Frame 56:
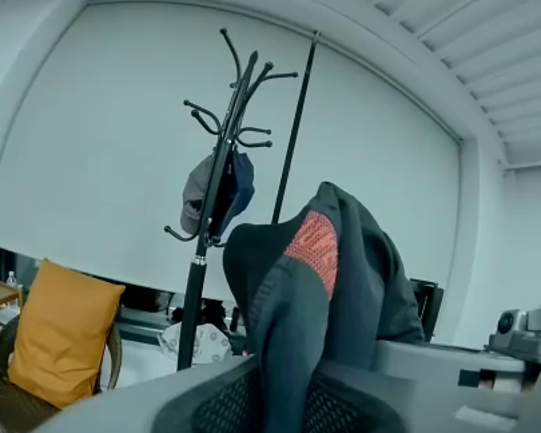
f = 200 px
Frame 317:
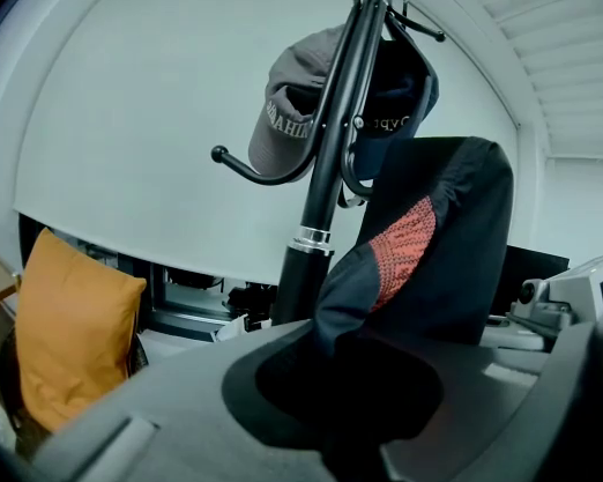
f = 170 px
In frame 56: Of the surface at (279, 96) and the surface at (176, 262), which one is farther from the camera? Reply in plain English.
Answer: For the surface at (176, 262) versus the surface at (279, 96), the deeper object is the surface at (279, 96).
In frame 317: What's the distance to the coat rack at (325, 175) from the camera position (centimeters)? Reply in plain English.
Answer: By my estimate, the coat rack at (325, 175) is 15.7 cm from the camera.
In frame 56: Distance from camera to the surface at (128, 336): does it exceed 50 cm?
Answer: Yes.
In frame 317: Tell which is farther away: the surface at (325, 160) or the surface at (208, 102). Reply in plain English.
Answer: Depth comparison of the surface at (325, 160) and the surface at (208, 102): the farther is the surface at (208, 102).
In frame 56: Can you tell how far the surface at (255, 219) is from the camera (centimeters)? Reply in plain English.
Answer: The range from the camera to the surface at (255, 219) is 99.1 cm.
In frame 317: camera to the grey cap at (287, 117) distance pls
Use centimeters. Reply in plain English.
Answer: The grey cap at (287, 117) appears at a camera distance of 17.8 cm.
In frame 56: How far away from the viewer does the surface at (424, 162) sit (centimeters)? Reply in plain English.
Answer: The estimated depth of the surface at (424, 162) from the camera is 141.3 cm.
